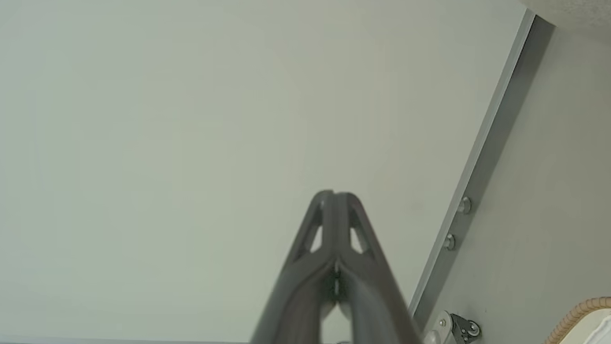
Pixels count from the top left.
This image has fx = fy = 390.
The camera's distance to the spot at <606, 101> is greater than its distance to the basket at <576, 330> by 13.9 cm.
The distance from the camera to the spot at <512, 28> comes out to 60.8 cm.
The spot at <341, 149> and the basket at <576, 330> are 42.5 cm apart.
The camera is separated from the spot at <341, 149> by 68.8 cm.
